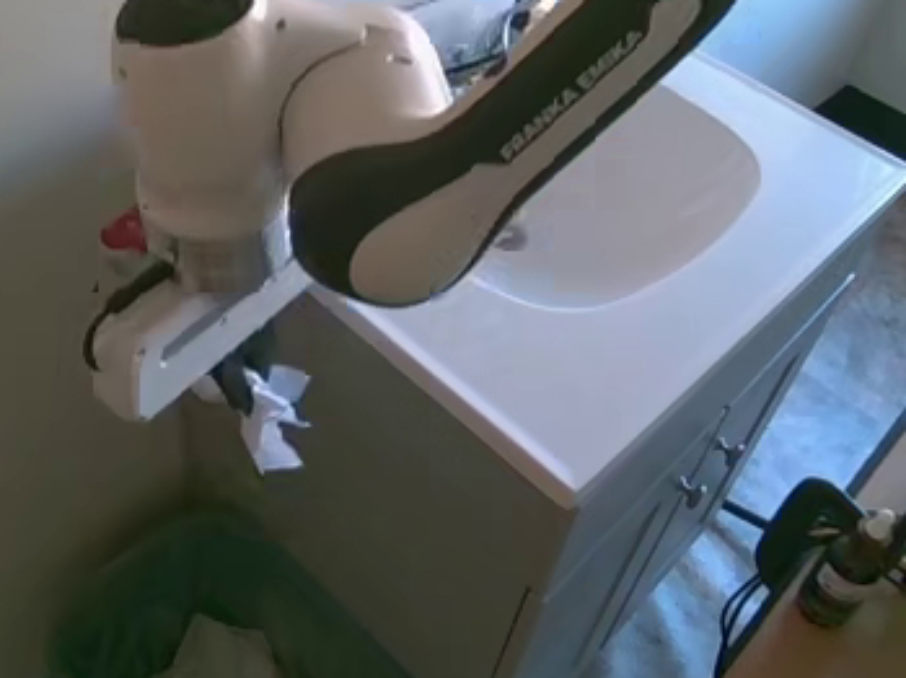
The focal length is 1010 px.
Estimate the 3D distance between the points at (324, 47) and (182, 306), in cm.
18.1
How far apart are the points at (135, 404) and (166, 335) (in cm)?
4.9
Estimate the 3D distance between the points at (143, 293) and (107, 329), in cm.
2.8
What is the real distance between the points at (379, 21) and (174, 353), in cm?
23.5
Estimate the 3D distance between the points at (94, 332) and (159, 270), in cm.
5.0
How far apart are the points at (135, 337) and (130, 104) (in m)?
0.141
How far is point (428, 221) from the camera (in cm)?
47.0
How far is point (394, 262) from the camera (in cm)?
47.7
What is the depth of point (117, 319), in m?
0.576
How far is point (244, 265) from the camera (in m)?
0.585
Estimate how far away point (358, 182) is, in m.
0.463
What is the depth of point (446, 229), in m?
0.476
